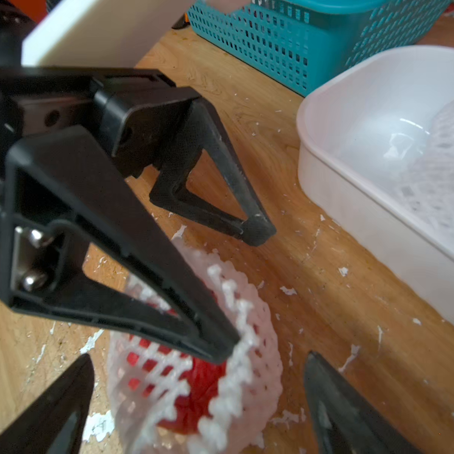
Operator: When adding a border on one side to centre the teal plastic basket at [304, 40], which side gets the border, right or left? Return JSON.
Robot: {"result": "right"}
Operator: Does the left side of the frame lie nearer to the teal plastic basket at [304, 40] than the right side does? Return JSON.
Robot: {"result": "no"}
